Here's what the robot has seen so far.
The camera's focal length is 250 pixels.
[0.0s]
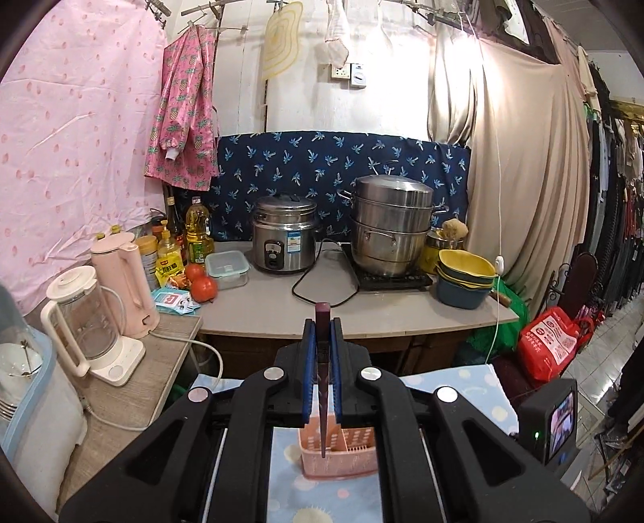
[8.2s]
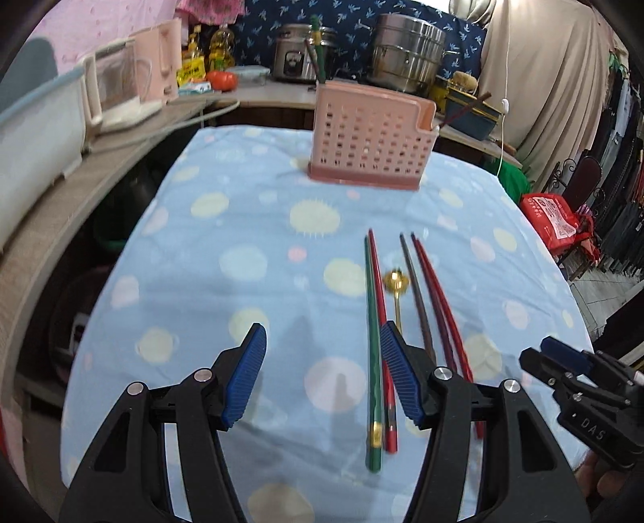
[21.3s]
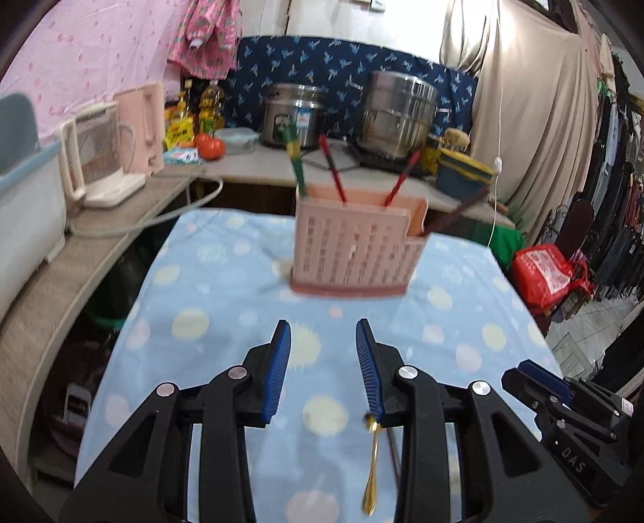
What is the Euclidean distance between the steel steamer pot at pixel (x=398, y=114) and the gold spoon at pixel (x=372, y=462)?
Straight line: 87.8 centimetres.

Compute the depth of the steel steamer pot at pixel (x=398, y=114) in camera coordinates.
About 69.2 centimetres.

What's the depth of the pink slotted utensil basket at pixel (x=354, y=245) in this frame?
Depth: 31.3 centimetres.

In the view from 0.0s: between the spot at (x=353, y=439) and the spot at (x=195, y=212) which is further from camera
The spot at (x=195, y=212) is the more distant one.

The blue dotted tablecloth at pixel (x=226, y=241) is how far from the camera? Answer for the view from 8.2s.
About 25.9 centimetres from the camera.

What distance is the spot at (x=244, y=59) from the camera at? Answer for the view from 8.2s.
Roughly 89.5 centimetres.

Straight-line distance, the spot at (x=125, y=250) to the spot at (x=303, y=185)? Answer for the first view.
Roughly 79.0 centimetres.

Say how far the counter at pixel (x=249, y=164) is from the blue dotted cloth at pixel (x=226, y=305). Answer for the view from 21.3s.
Roughly 52.4 centimetres.

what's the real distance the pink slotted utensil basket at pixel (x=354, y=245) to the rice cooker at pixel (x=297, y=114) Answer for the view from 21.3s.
About 69.4 centimetres apart.

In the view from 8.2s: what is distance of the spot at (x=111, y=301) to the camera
Maybe 18.8 centimetres.

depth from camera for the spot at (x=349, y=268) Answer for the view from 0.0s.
99.2 centimetres, roughly.

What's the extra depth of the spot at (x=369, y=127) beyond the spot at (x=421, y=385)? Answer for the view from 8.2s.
Something like 22.5 centimetres.

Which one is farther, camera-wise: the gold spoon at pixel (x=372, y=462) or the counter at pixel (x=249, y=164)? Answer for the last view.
The counter is the more distant one.

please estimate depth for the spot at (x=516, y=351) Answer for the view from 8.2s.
Approximately 20.2 centimetres.

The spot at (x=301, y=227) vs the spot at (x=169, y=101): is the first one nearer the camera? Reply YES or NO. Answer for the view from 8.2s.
YES.

